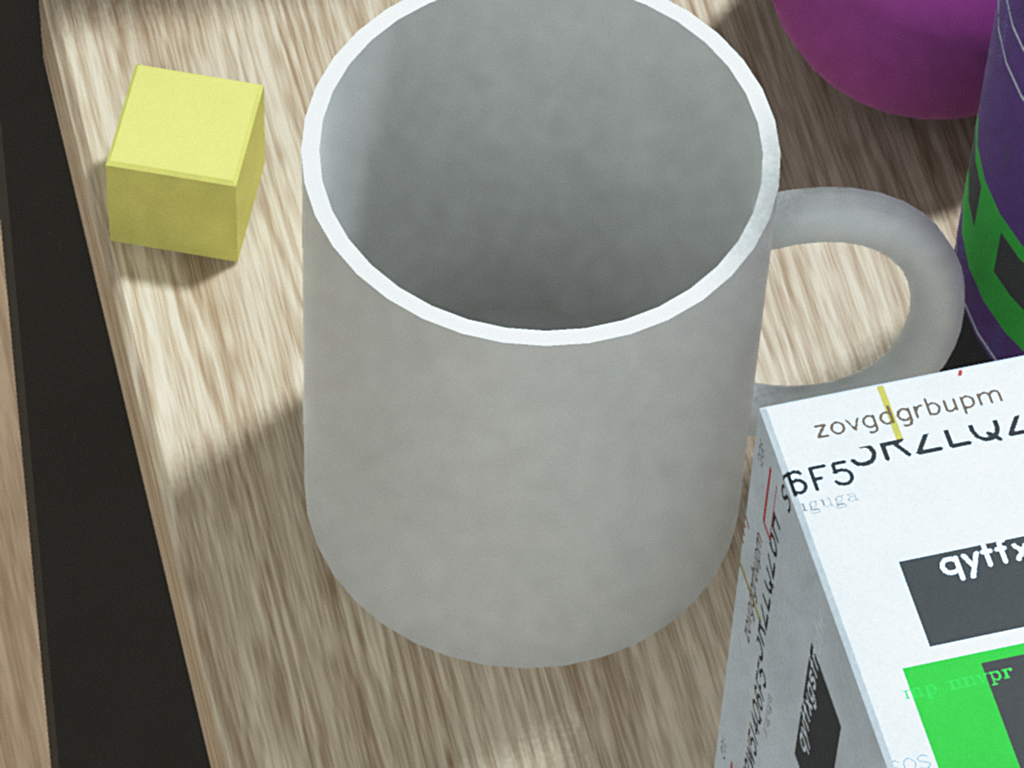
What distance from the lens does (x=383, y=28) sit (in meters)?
0.840

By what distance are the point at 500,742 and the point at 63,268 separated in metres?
0.229

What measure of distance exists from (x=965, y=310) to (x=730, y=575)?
67 mm

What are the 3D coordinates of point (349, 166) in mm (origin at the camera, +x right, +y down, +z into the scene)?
(-29, -39, 859)

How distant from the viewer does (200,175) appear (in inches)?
36.08

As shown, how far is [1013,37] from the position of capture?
82.1 centimetres

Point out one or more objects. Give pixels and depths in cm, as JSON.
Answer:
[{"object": "block", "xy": [186, 162], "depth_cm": 91.8}]

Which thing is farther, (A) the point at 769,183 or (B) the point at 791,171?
(B) the point at 791,171

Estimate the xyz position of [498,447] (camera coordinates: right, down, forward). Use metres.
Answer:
(-0.002, 0.011, 0.827)

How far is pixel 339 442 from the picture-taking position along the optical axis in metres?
0.857

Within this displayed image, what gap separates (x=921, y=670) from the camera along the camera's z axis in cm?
66.4

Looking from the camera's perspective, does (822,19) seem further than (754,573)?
Yes

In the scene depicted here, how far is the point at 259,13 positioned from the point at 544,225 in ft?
0.327

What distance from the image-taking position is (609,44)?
2.817 feet

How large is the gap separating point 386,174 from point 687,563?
90 mm

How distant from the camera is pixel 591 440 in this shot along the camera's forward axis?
826 mm

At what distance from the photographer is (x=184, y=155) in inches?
36.18
